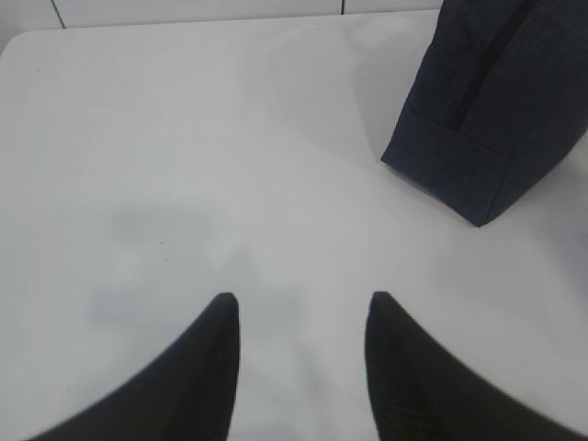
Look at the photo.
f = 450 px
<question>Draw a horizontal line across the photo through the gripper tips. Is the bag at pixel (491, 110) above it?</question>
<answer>Yes</answer>
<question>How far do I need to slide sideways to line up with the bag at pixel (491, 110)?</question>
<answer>15.5 cm to the right</answer>
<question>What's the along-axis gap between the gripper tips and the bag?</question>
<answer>About 26.9 cm</answer>
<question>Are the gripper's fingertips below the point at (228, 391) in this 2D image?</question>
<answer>No</answer>
